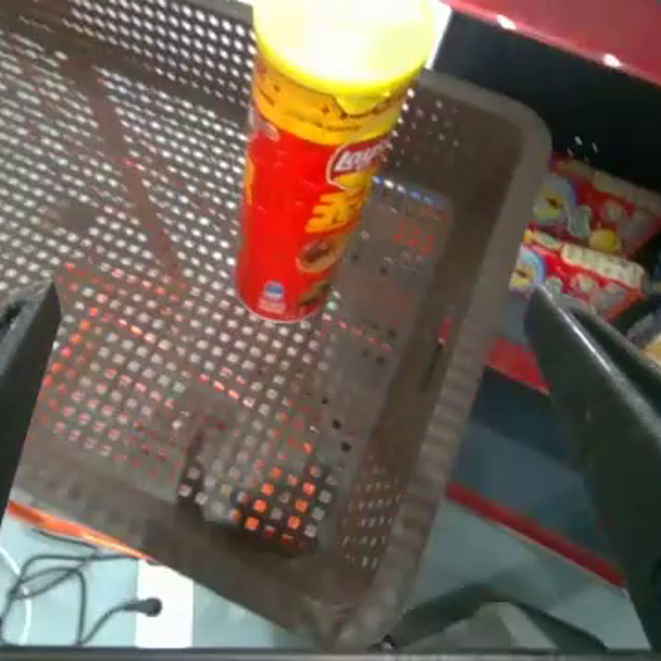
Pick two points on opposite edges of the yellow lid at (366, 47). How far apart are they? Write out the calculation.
Physical size: about 6.2 cm
Edges: (261, 47), (432, 47)
Size in pixels = 432 - 261 = 171 px
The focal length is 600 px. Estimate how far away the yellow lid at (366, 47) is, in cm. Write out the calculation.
Depth = focal length * physical size / size in pixels = 600 * 6.2 / 171 = 21.8 cm
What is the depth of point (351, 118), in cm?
22.5
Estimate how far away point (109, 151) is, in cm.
45.0
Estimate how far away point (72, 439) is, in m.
0.358
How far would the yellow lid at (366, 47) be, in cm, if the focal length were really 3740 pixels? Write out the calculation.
Depth = focal length * physical size / size in pixels = 3740 * 6.2 / 171 = 135.6 cm
